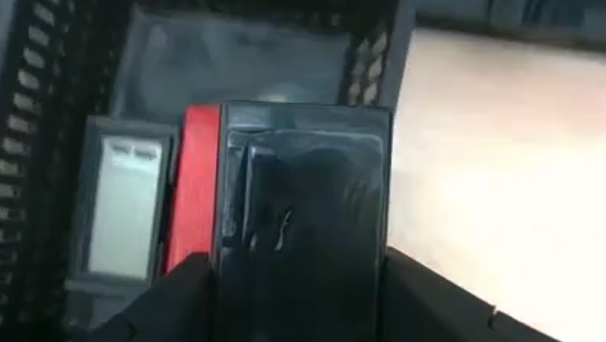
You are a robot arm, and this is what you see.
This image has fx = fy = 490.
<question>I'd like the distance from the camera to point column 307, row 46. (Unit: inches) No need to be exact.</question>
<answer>~7 in</answer>
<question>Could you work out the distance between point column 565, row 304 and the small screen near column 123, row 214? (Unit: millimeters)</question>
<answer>~152 mm</answer>
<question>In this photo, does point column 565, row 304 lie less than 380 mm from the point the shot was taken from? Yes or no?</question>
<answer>yes</answer>
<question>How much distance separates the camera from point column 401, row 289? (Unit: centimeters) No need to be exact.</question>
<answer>~9 cm</answer>
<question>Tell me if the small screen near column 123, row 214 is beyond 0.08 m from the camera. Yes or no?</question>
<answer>yes</answer>
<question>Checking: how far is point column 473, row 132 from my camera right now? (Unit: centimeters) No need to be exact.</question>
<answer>~18 cm</answer>
